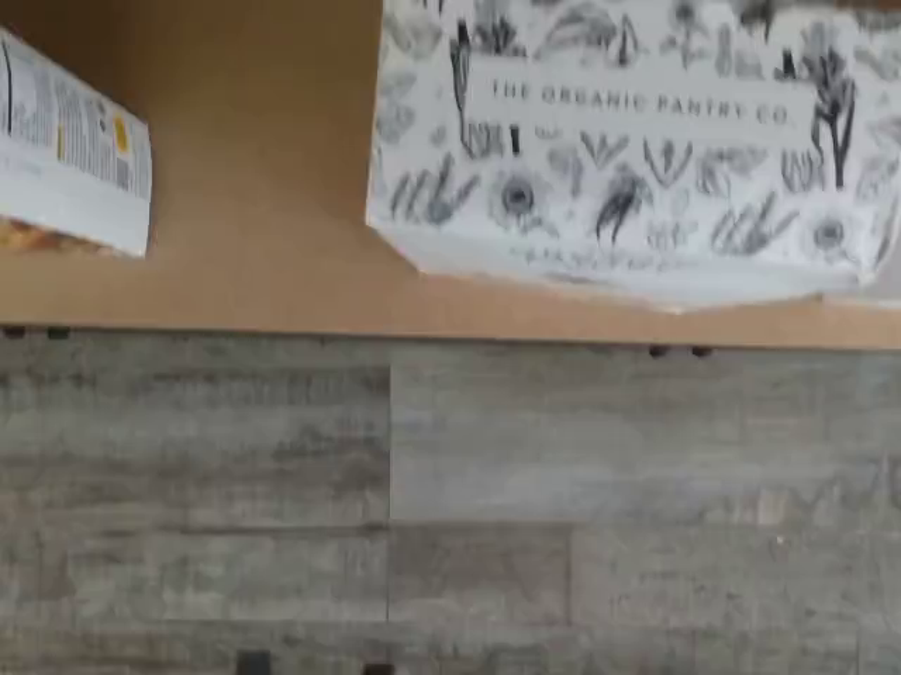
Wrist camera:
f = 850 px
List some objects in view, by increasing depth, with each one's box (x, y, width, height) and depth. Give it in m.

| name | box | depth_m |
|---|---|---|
| white patterned box | [367, 0, 534, 308] | 0.190 |
| white food package | [0, 27, 152, 229] | 0.305 |

